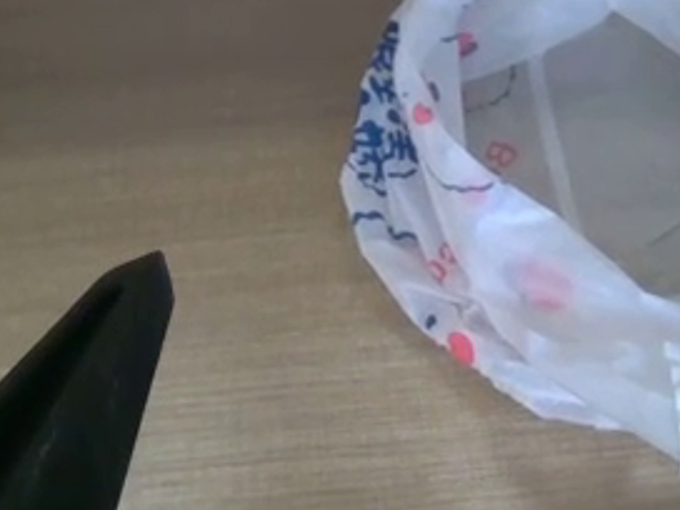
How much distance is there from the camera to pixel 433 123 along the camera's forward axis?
33.5cm

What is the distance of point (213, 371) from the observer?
1.205 feet

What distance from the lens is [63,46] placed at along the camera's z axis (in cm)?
49.7

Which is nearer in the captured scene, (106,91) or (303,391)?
(303,391)

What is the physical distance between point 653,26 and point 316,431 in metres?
0.295

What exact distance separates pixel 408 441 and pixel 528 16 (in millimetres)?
254

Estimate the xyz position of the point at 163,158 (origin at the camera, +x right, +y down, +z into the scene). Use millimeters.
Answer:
(-89, -49, 442)

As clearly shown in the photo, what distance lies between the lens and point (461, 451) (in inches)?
13.41

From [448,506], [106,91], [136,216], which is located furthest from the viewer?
[106,91]

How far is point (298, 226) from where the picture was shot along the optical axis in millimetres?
411

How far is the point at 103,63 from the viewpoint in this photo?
487mm

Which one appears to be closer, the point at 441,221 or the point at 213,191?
the point at 441,221

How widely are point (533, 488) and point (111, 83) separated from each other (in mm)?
315

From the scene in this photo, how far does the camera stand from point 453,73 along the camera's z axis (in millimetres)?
414

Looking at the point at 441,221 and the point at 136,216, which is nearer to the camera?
the point at 441,221

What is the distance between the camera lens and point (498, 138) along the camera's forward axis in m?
0.438

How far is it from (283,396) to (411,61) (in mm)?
157

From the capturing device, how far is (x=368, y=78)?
1.326ft

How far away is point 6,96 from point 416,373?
279 millimetres

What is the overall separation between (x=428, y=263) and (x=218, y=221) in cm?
11.1

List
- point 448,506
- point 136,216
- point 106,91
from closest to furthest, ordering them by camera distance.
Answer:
point 448,506 < point 136,216 < point 106,91

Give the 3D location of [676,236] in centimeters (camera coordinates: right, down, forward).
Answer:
(16.6, -0.9, 39.8)

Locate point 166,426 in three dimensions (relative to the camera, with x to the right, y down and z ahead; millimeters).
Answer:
(-72, 73, 354)
